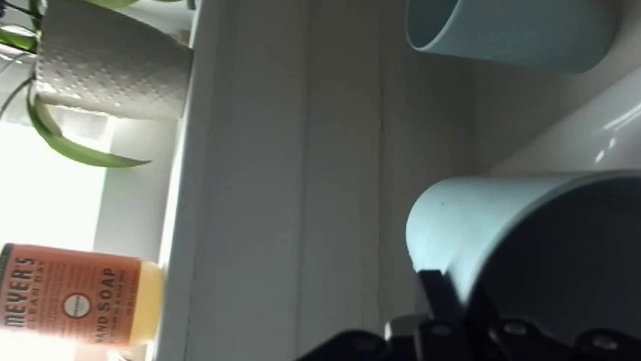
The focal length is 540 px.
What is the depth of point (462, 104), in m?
0.532
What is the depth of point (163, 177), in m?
0.514
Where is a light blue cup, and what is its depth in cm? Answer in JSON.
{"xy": [525, 18], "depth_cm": 35.5}
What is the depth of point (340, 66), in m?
0.526
